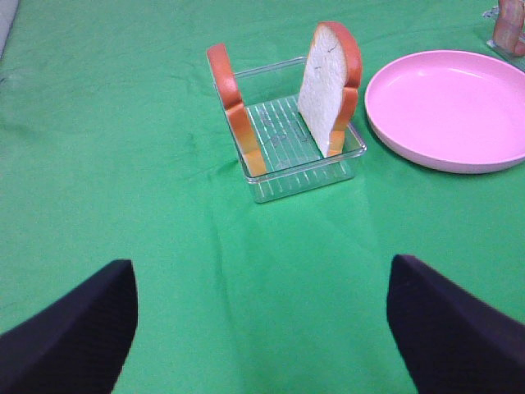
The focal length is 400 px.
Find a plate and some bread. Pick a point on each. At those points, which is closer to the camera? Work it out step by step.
Plate: at (445, 108), depth ≈ 51.7 cm
Bread: at (326, 103), depth ≈ 45.3 cm
Comparison: 45.3 < 51.7
Closer: bread
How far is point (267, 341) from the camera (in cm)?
35.4
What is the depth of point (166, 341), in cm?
36.3
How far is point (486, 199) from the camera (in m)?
0.43
